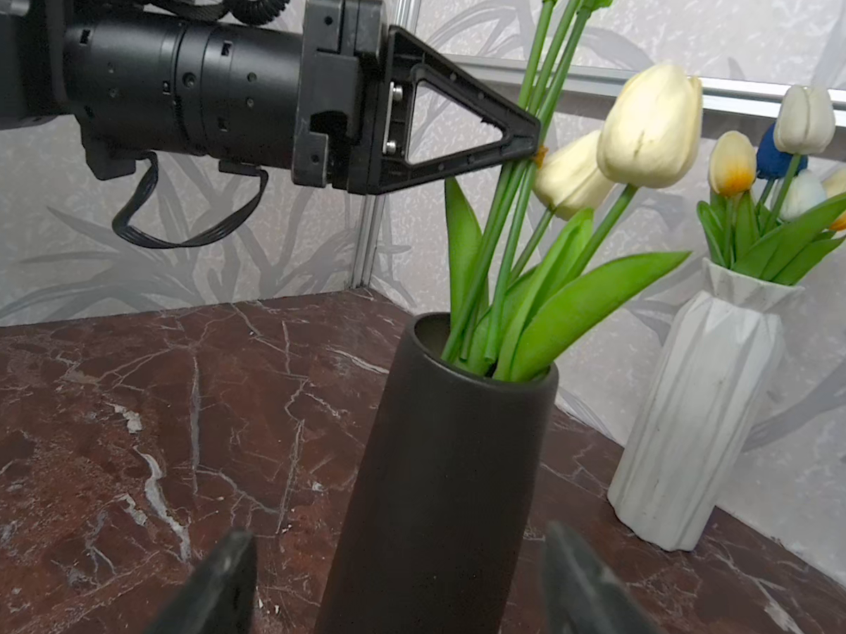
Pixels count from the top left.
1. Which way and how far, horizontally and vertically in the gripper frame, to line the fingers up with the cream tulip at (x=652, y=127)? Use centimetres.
10.2 cm to the right, then 5.3 cm up
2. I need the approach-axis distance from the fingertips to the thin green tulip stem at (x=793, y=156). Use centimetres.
29.3 cm
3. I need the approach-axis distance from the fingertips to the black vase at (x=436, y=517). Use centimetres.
7.3 cm
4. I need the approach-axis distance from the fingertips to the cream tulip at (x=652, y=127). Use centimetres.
12.4 cm
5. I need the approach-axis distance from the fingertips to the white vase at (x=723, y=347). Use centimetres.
25.4 cm
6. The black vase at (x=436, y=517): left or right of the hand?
right
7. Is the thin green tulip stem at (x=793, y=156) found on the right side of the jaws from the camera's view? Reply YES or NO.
YES
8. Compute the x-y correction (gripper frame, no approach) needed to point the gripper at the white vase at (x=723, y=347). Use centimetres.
27.1 cm to the right, then 13.4 cm down
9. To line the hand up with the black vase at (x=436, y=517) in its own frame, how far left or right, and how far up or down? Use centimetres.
2.0 cm to the right, then 8.6 cm down
